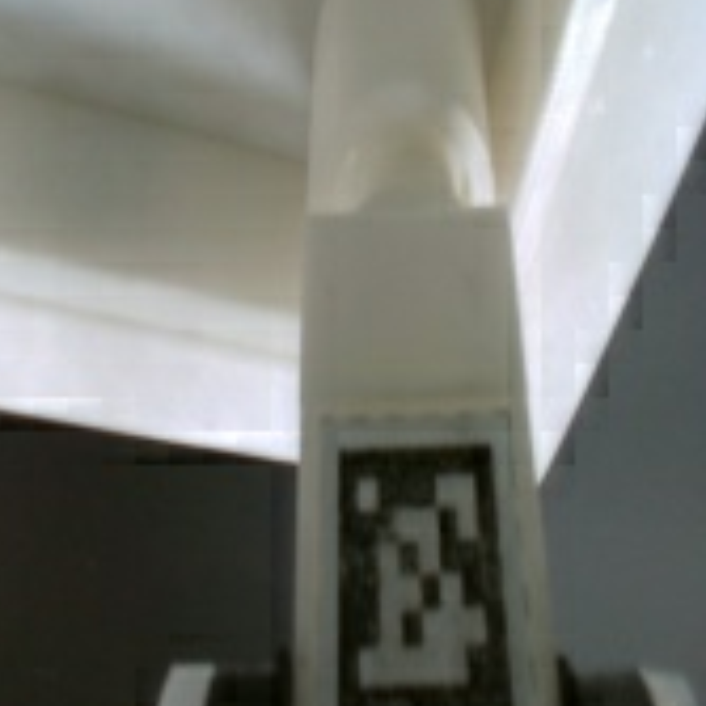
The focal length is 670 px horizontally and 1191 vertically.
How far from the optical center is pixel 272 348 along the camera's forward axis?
13.2 centimetres

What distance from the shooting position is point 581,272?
12.4 cm

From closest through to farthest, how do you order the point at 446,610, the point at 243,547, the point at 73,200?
the point at 446,610 → the point at 73,200 → the point at 243,547

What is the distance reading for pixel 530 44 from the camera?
4.48 inches

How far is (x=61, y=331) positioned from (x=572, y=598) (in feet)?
0.599

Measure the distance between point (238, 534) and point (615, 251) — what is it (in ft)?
0.446

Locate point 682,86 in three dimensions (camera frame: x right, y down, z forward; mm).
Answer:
(53, -24, 105)

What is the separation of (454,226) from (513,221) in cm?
3.7

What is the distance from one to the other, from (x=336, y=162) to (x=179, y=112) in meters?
0.044

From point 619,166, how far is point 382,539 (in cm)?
6.3

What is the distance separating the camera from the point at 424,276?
0.270ft

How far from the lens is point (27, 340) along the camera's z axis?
13.0 cm

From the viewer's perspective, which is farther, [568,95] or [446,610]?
[568,95]

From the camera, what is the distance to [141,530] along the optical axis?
21.6 cm

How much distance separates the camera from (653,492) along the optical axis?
0.690 feet

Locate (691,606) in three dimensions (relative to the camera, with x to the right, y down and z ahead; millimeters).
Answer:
(126, 53, 244)

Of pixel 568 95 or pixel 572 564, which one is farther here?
pixel 572 564

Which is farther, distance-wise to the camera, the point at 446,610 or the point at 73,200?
the point at 73,200

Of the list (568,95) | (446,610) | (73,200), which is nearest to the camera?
(446,610)

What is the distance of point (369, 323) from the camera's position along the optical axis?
81mm

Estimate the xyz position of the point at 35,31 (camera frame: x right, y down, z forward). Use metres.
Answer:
(-0.061, -0.035, 0.131)

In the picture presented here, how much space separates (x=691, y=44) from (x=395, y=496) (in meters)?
0.065

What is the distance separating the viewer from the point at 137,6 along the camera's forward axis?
12.8cm
